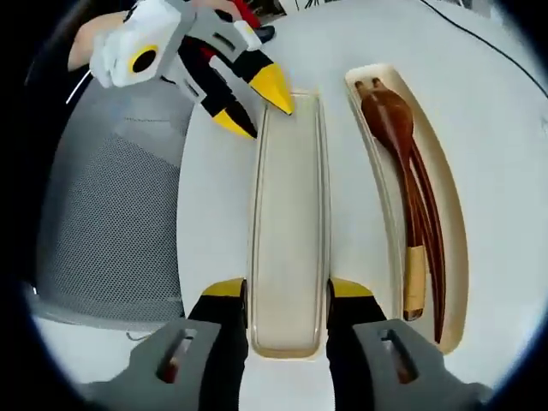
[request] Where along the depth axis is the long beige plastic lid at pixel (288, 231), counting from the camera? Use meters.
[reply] about 0.12 meters
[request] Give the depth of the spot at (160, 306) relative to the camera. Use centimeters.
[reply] about 17 centimeters
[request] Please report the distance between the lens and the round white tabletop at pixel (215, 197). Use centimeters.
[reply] about 19 centimeters
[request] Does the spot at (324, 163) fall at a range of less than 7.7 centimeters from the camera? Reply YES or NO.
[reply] NO
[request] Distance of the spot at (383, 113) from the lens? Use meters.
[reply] about 0.11 meters
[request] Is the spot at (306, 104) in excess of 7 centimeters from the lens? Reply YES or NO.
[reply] YES
